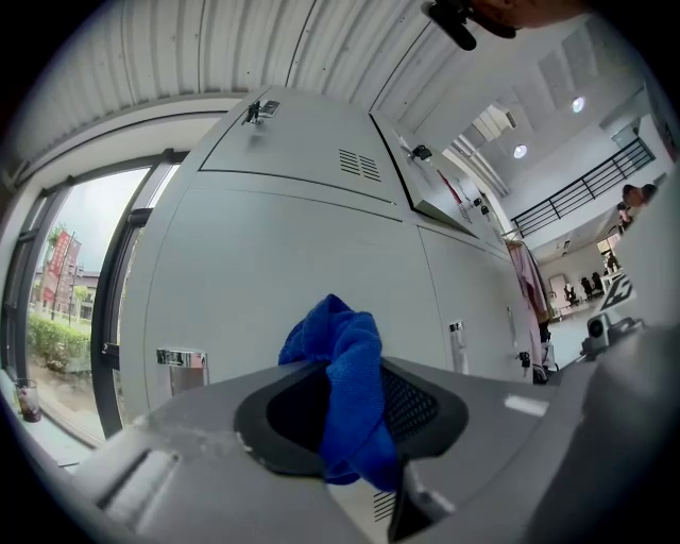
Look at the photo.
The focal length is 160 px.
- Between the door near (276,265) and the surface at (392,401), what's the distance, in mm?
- 130 mm.
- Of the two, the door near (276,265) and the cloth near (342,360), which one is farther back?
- The door.
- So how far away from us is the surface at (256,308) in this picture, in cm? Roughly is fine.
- 11 cm.
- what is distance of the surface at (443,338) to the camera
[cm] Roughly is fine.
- 17 cm.
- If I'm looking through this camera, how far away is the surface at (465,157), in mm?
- 2748 mm.
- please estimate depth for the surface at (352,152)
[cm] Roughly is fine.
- 23 cm.
